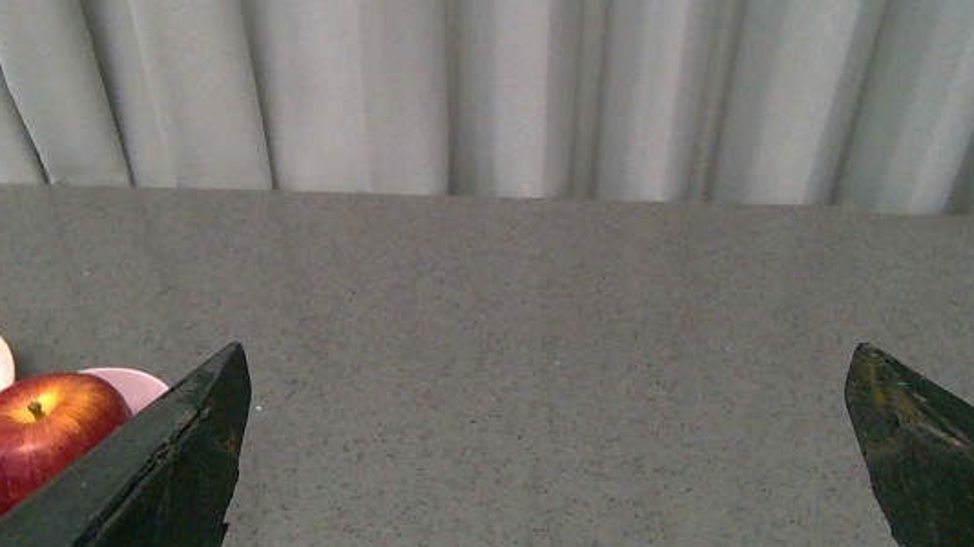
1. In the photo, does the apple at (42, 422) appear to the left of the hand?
Yes.
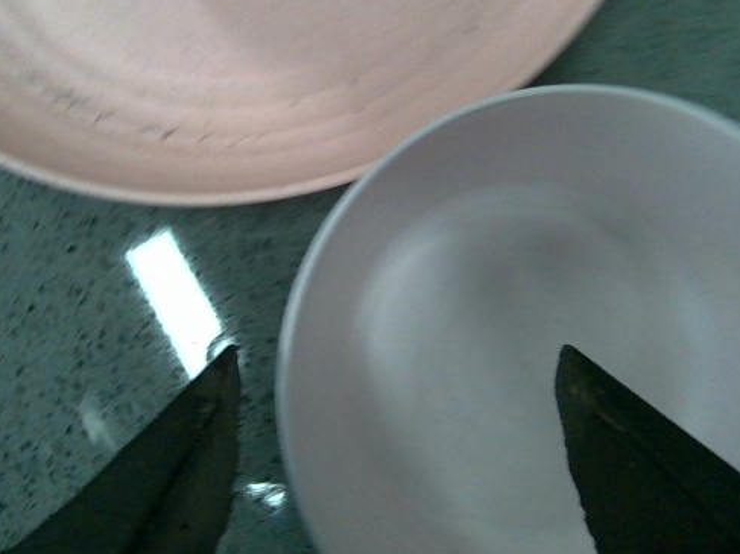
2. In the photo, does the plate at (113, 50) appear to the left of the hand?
Yes.
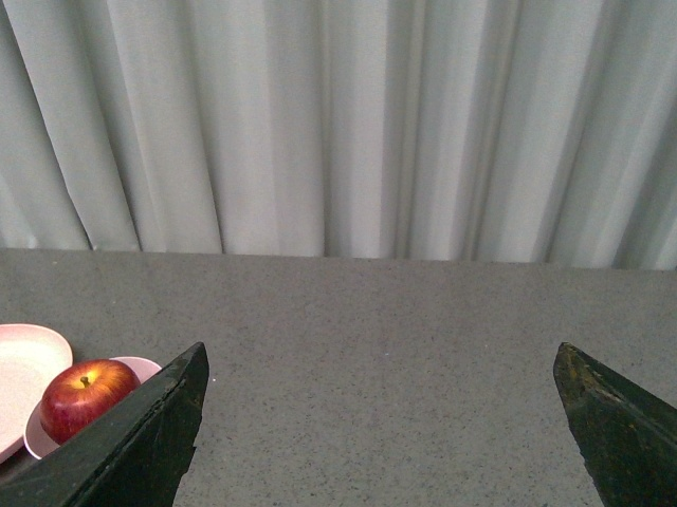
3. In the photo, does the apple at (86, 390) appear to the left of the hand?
Yes.
